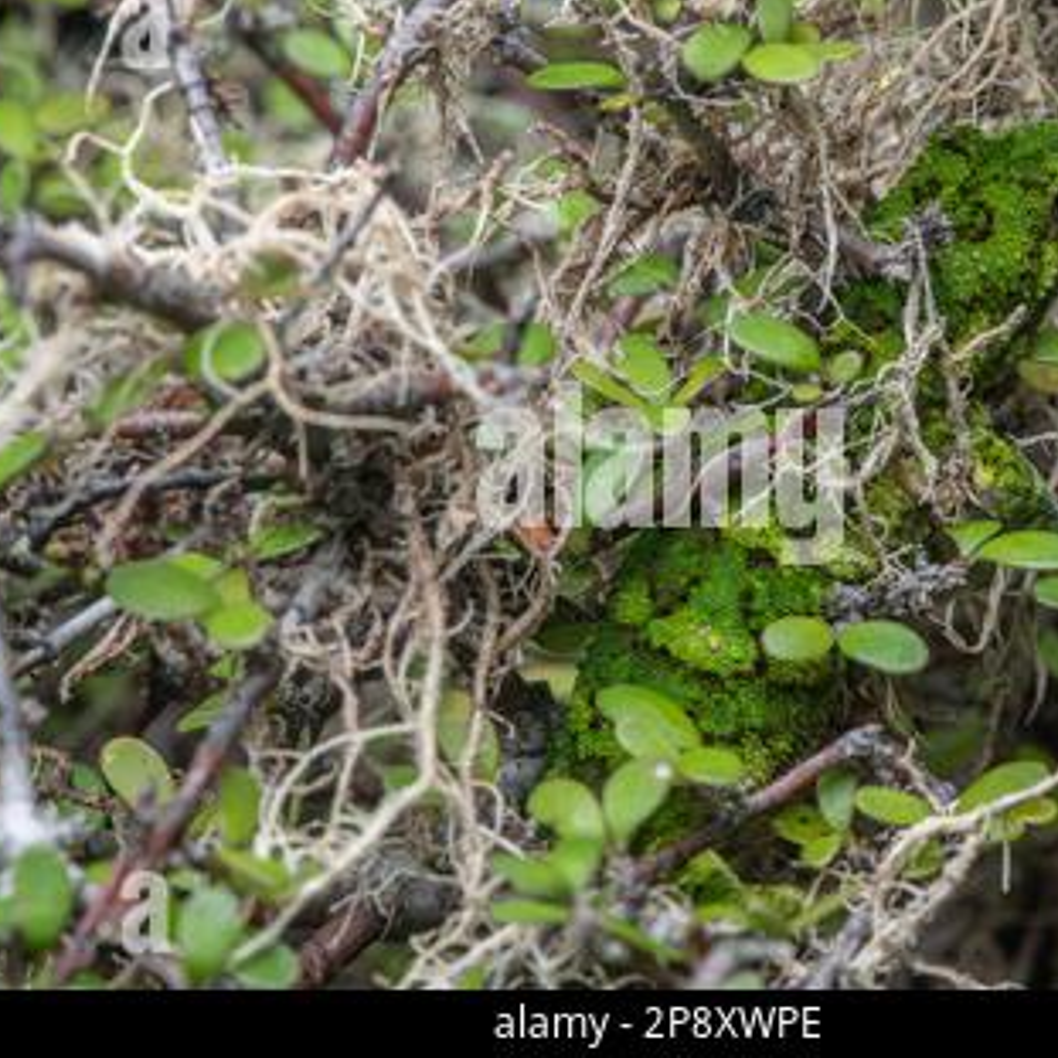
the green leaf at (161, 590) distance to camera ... 244mm.
